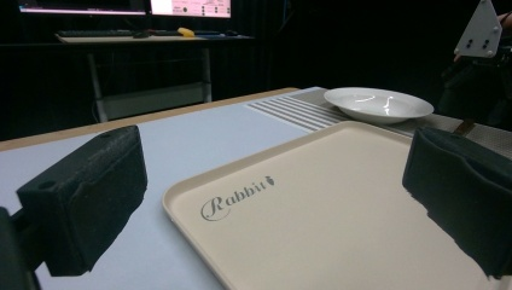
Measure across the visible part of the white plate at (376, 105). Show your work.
Physical size ≈ 19.0 cm
Edge pixels: (328, 100), (431, 112)
Size in pixels = sqrt((431 - 328)^2 + (112 - 100)^2) = 104 px
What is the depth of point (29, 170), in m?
0.325
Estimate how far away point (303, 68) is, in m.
1.145
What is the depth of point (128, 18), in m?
1.458
